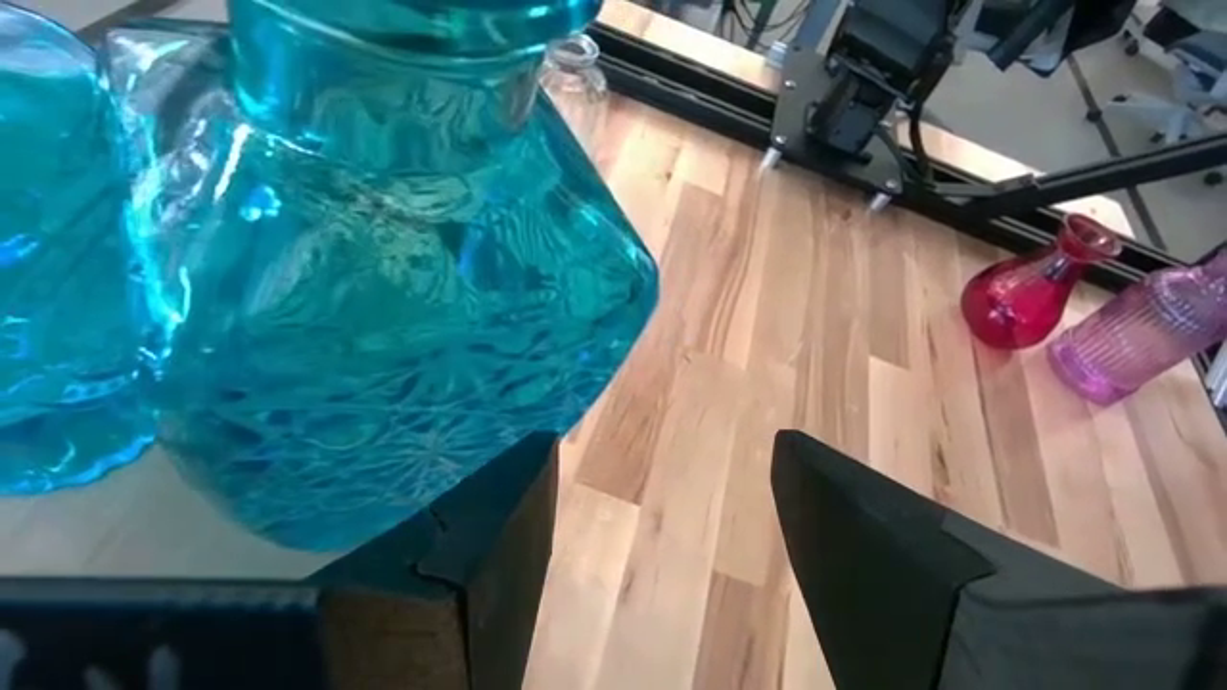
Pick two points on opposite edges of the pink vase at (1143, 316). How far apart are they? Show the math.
True size ≈ 6.0 cm
Edge pixels: (1128, 290), (1171, 364)
Apparent size = sqrt((1171 - 1128)^2 + (364 - 290)^2) = 86 px
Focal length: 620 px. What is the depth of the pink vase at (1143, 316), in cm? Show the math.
Depth = focal length * true size / apparent size = 620 * 6.0 / 86 = 43.3 cm
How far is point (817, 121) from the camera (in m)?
0.556
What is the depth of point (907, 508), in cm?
7.5
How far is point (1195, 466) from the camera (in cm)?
46.6
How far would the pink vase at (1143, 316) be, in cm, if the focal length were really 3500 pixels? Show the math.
Depth = focal length * true size / apparent size = 3500 * 6.0 / 86 = 244.2 cm
